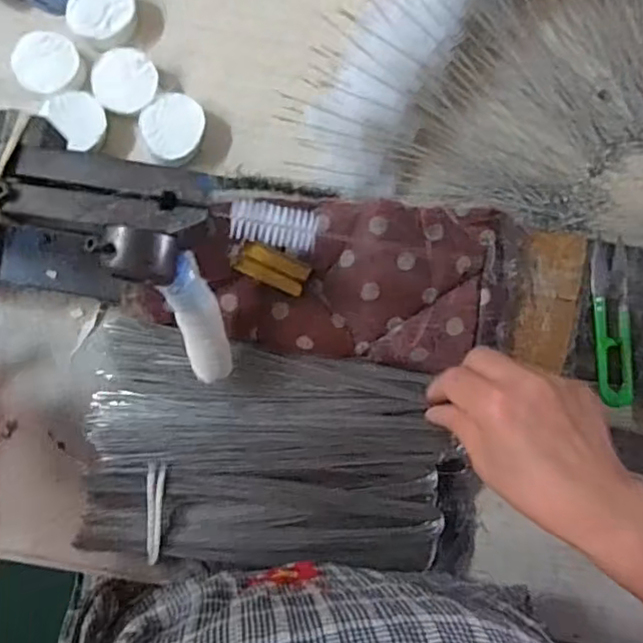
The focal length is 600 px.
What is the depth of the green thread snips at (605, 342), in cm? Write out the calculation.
Edges: (607, 243), (617, 408)
Physical span: about 11.4 cm
Apparent span = sqrt((617 - 607)^2 + (408 - 243)^2) = 165 px
Distance = focal length * physical span / apparent span = 600 * 11.4 / 165 = 41.5 cm
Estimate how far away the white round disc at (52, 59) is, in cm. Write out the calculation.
Edges: (10, 63), (84, 63)
Physical span: about 5.5 cm
Apparent span = 84 - 10 = 74 px
Distance = focal length * physical span / apparent span = 600 * 5.5 / 74 = 44.6 cm
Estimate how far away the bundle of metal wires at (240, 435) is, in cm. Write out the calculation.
Edges: (89, 406), (453, 449)
Physical span: about 25.6 cm
Apparent span = sqrt((453 - 89)^2 + (449 - 406)^2) = 367 px
Distance = focal length * physical span / apparent span = 600 * 25.6 / 367 = 41.9 cm
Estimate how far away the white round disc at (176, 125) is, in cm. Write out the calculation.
Edges: (172, 92), (172, 166)
Physical span: about 5.5 cm
Apparent span = 166 - 92 = 74 px
Distance = focal length * physical span / apparent span = 600 * 5.5 / 74 = 44.6 cm
